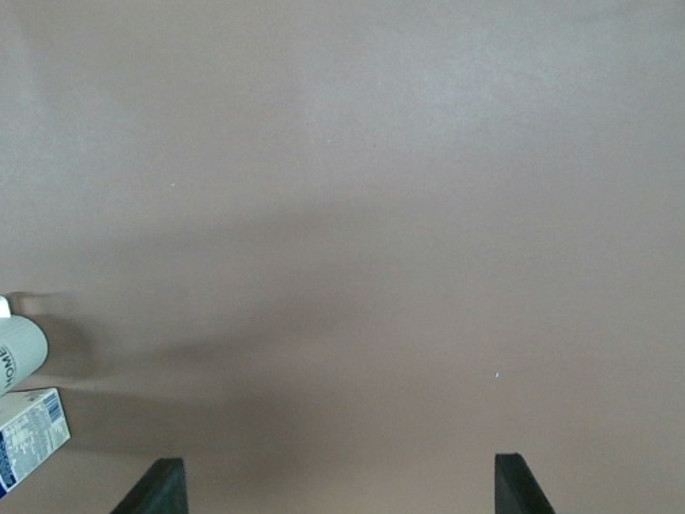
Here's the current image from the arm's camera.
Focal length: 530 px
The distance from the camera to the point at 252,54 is 57 cm.
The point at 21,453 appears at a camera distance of 58 cm.
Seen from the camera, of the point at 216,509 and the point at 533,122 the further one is the point at 216,509.
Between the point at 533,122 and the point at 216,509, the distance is 62 cm.
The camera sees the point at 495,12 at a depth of 54 cm.
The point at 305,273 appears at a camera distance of 61 cm.
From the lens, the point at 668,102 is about 54 cm away.
